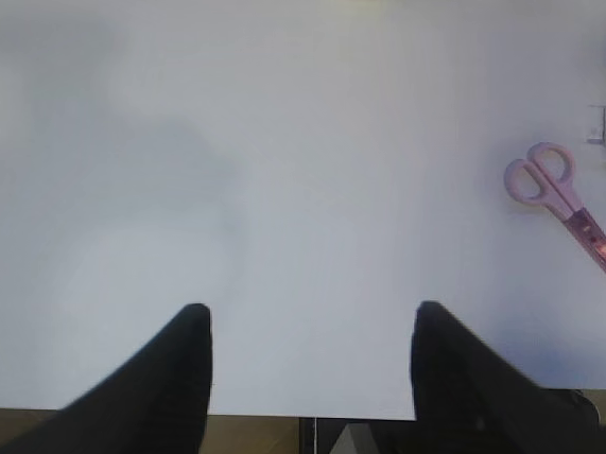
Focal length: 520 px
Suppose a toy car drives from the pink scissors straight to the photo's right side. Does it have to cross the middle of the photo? no
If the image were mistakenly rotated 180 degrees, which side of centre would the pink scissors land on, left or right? left
